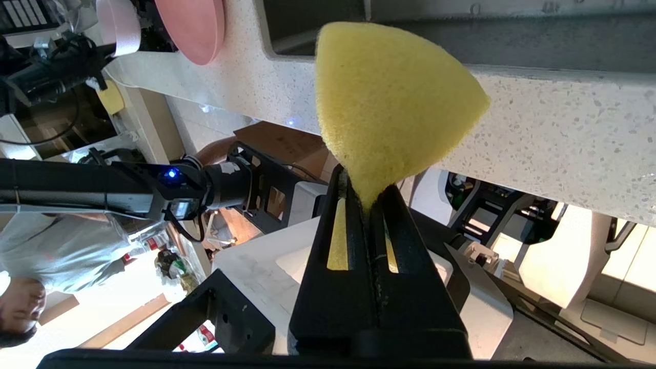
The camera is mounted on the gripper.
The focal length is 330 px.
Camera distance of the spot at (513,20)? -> 0.402 metres.
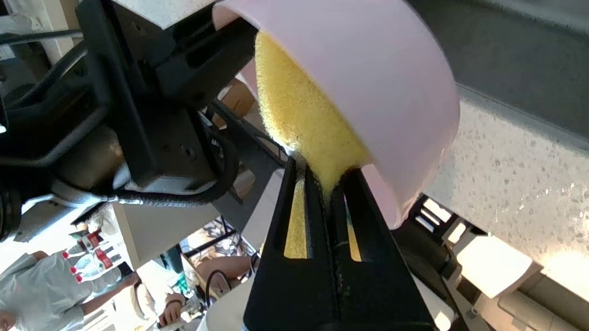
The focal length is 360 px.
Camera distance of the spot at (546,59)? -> 0.329 metres.
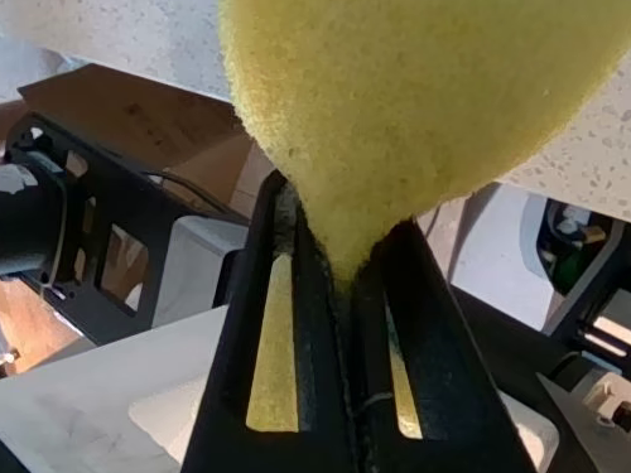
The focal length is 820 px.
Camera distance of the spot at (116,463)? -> 0.315 metres.
